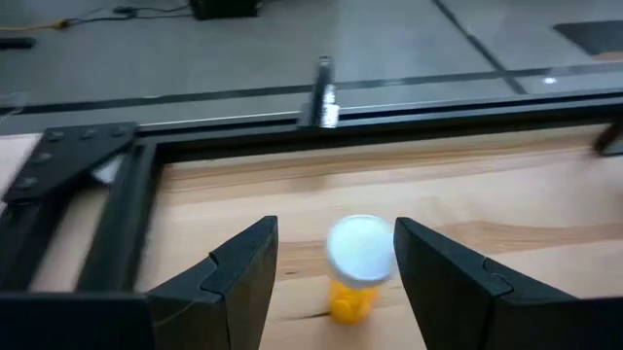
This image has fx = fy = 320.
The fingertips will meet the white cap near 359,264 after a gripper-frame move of 0.2 inches right, 0.4 inches down and 0.2 inches back.
